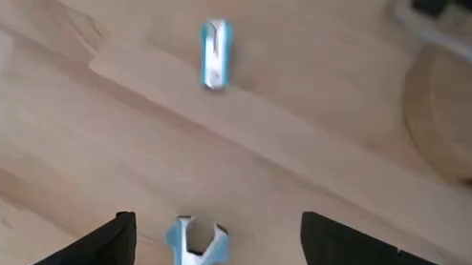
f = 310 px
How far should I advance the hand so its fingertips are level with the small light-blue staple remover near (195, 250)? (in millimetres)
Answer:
127
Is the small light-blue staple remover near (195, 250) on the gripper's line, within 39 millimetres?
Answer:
no
